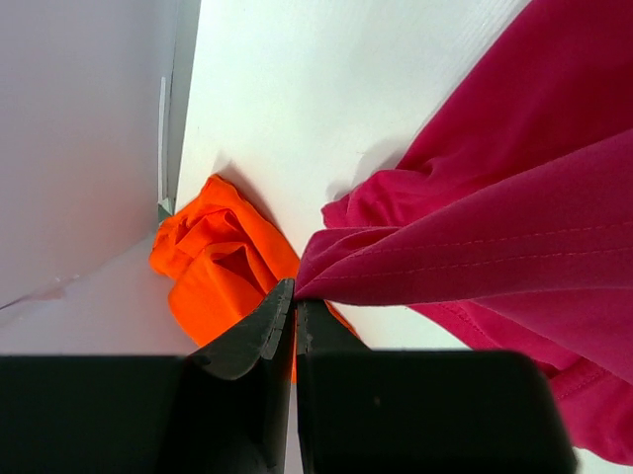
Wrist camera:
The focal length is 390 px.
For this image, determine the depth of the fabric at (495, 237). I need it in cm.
12.1cm.
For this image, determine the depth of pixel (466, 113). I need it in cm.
17.1cm.
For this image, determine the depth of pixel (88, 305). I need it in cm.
40.6cm.
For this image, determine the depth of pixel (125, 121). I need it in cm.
30.5cm.
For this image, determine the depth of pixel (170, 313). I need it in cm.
43.4cm.
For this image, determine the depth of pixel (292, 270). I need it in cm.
32.3cm.
